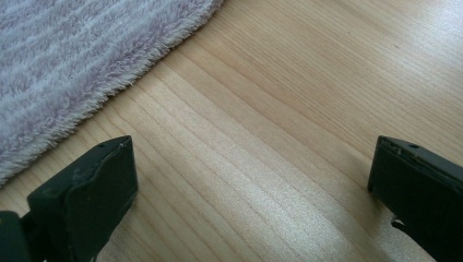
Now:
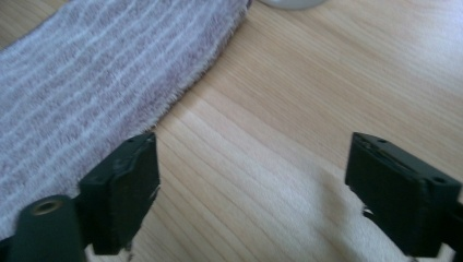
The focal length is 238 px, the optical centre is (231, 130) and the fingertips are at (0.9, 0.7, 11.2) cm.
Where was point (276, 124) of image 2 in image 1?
[277, 94]
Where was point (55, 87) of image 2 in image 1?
[2, 29]
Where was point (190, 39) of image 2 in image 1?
out of view
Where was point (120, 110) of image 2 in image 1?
[87, 61]
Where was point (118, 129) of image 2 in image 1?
[82, 82]
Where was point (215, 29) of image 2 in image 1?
out of view
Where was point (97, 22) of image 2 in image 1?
out of view
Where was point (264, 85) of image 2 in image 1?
[264, 51]
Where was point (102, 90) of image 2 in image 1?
[65, 37]
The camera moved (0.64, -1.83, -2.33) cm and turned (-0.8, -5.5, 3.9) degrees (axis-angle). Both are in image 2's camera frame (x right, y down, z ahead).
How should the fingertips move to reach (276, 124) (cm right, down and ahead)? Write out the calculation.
Same point in image 1: (277, 94)
Lens distortion: small
Without the rotation = (277, 94) rotated by (0.8, 5.5, -3.9) degrees = (299, 86)
Parallax in y = 86 - 124 = -38 px
Pixels from centre = 86 - 130 = -44 px
Depth = (focal length * move down - pixels from centre * move ahead) / parallax = (238 * (-1.83) - (-44) * (-2.33)) / (-38) = (-435.54 - 102.52) / (-38) = -538.06 / (-38) = 14.2 cm
Right of the camera = (x - centre x) * depth / focal length = (276 - 231) * 14.2 / 238 = 2.7 cm
Down from the camera = (y - centre y) * depth / focal length = (124 - 130) * 14.2 / 238 = -0.4 cm
From the fingertips = (right, down, depth) - fingertips = (2.7, -0.4, 14.2) - (0.9, 0.7, 11.2) = (1.8, -1.1, 3.0) cm
Between the fingers? no
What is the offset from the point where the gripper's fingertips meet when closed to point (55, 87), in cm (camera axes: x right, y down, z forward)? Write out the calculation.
Same point in image 1: (2, 29)
Lens distortion: small
Without the rotation = (2, 29) rotated by (0.8, 5.5, -3.9) degrees = (36, 47)
Parallax in y = 47 - 87 = -40 px
Pixels from centre = 47 - 130 = -83 px
Depth = (focal length * move down - pixels from centre * move ahead) / parallax = (238 * (-1.83) - (-83) * (-2.33)) / (-40) = (-435.54 - 193.39) / (-40) = -628.93 / (-40) = 15.7 cm
Right of the camera = (x - centre x) * depth / focal length = (55 - 231) * 15.7 / 238 = -11.6 cm
Down from the camera = (y - centre y) * depth / focal length = (87 - 130) * 15.7 / 238 = -2.8 cm
From the fingertips = (right, down, depth) - fingertips = (-11.6, -2.8, 15.7) - (0.9, 0.7, 11.2) = (-12.5, -3.5, 4.5) cm
Between the fingers? no
